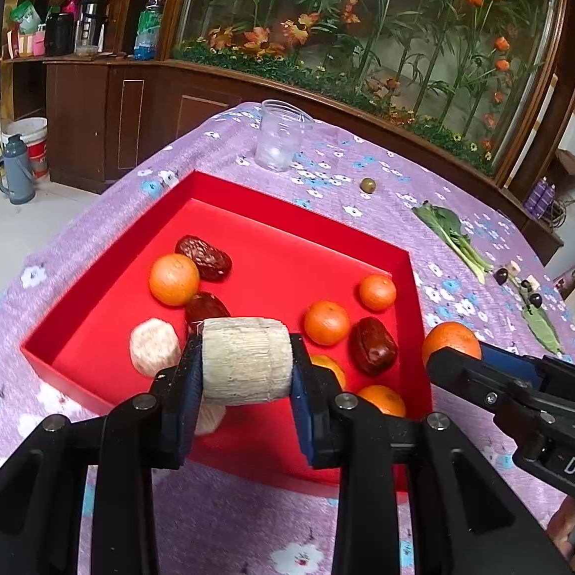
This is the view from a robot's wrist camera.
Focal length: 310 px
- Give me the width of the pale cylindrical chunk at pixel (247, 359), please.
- 3.0 cm
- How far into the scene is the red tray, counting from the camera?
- 28.0 cm
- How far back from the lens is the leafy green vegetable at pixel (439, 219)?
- 41.1 cm
